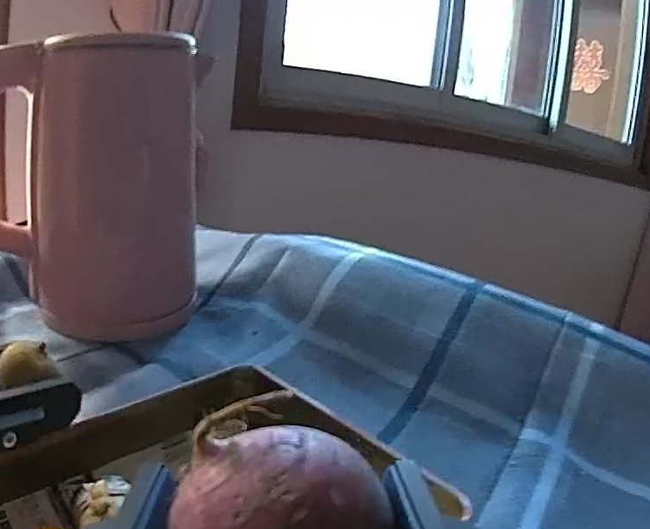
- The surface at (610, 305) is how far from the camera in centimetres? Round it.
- roughly 217 cm
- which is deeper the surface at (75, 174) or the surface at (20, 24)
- the surface at (20, 24)
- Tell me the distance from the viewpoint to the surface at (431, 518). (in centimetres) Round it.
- roughly 9 cm
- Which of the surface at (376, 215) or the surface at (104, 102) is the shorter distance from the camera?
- the surface at (104, 102)
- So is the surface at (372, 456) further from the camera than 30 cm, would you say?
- no
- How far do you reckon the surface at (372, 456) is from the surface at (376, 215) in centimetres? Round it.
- roughly 120 cm
